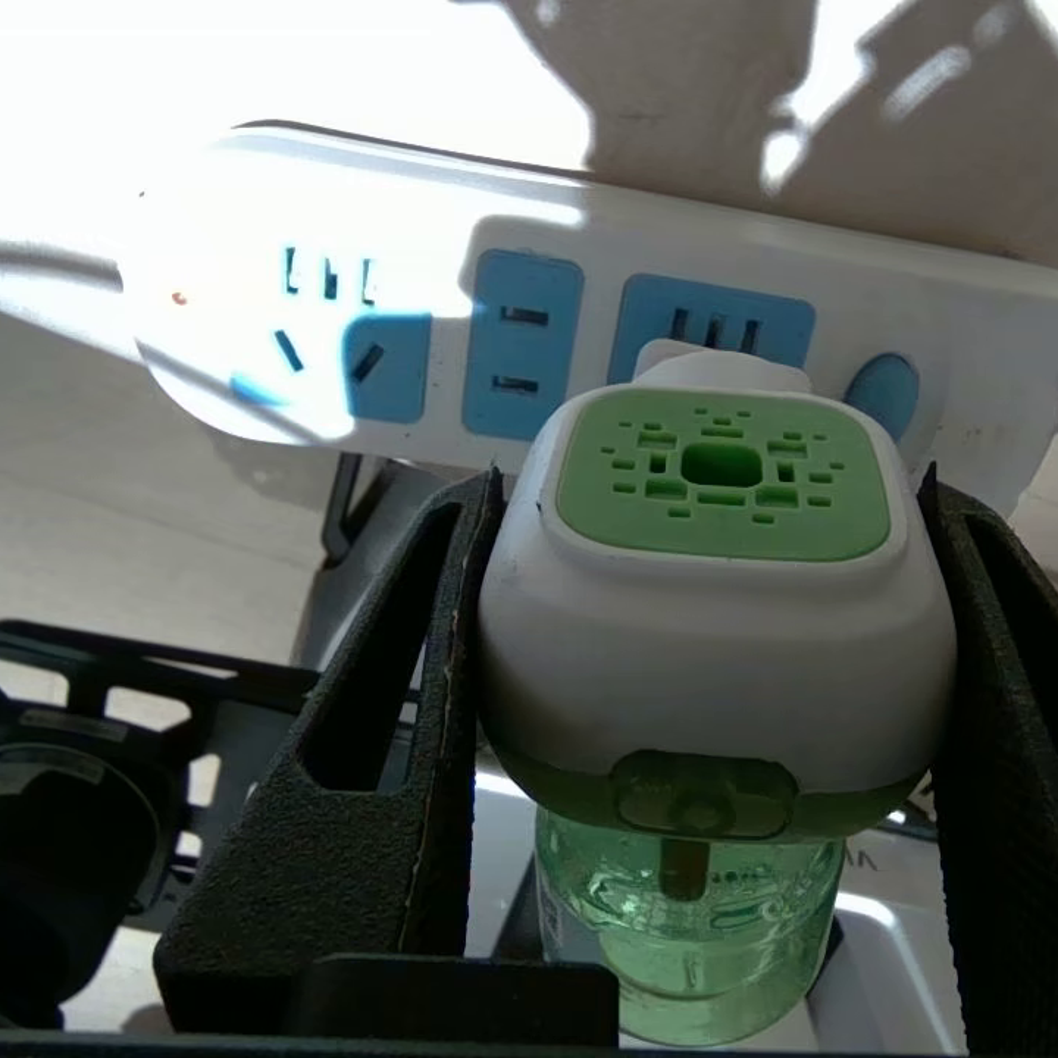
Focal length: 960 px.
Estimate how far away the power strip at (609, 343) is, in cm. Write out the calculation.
Physical size ≈ 19.2 cm
Endpoints: (122, 257), (1056, 422)
Size in the image = √((1056 − 122)² + (422 − 257)²) = 948 px
Distance = focal length × physical size / size in the image = 960 × 19.2 / 948 = 19.4 cm
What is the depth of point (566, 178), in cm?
18.6
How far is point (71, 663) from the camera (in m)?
0.404
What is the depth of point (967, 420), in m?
0.195
